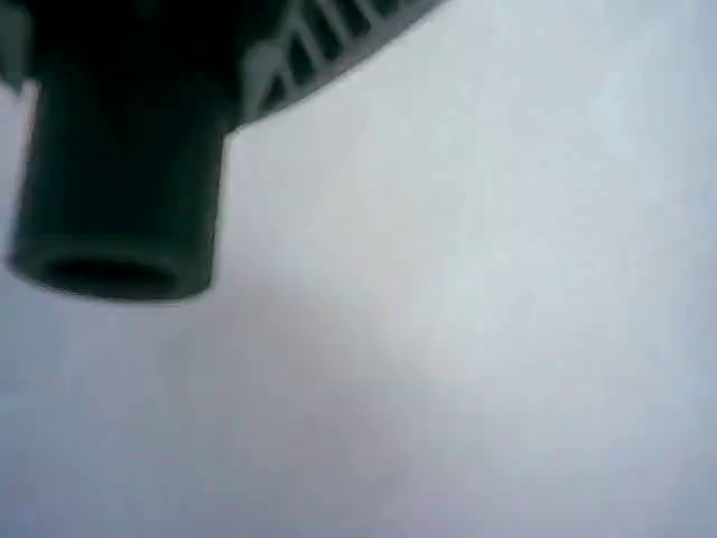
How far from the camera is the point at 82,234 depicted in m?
0.06

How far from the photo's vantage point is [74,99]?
6.5 centimetres

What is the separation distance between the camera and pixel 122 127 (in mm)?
64

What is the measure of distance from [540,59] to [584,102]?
0.02 meters

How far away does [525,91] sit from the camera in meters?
0.15

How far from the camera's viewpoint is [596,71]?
5.78 inches

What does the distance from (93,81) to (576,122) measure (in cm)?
13.2

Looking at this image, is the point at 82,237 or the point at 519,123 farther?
the point at 519,123

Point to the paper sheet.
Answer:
[483, 315]

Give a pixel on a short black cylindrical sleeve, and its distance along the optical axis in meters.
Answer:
(118,191), 0.064 meters

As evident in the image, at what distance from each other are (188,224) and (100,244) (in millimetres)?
11

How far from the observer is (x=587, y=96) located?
149mm

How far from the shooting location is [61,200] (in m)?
0.06

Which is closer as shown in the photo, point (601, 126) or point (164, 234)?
point (164, 234)

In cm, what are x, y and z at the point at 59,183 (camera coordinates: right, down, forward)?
(-3.6, -1.0, 6.4)

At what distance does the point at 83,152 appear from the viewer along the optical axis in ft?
0.21

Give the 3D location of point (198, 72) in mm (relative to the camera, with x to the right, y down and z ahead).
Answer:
(-21, -25, 69)
